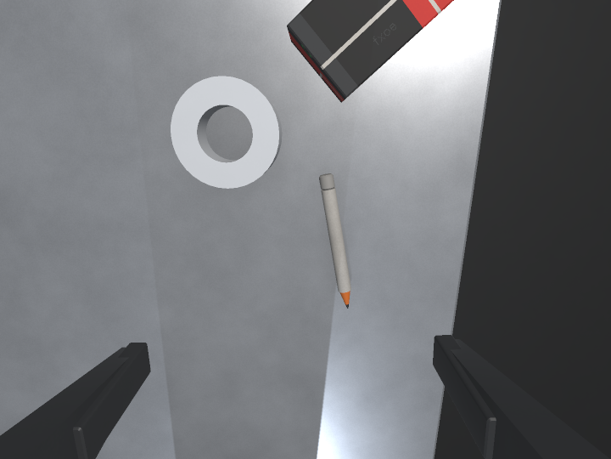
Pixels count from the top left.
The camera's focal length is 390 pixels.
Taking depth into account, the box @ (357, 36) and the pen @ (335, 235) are 11.3 cm apart.
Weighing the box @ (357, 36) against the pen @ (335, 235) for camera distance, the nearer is the box.
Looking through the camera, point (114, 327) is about 27.6 cm away.
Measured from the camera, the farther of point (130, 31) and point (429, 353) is point (429, 353).
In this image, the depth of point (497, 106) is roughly 112.7 cm.
